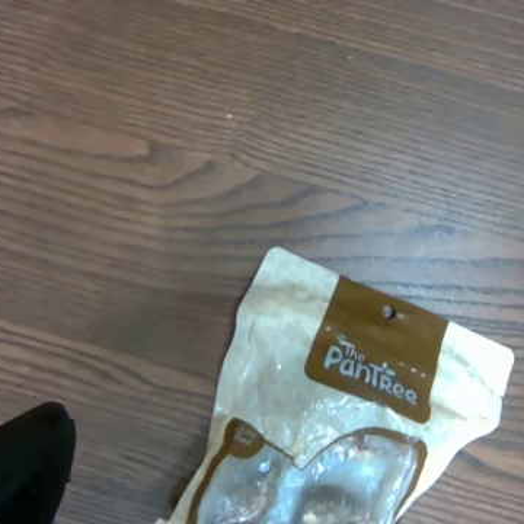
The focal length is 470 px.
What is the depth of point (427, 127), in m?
0.290
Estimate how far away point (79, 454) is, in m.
0.269
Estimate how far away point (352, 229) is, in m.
0.284
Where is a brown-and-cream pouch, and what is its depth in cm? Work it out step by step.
Position in the image: (363, 384)
Endpoints: (218, 384), (449, 460)
Apparent size = sqrt((449 - 218)**2 + (460 - 384)**2) = 243 px
Actual size ~ 13.5 cm
Distance = focal length * actual size / apparent size = 470 * 13.5 / 243 = 26.1 cm
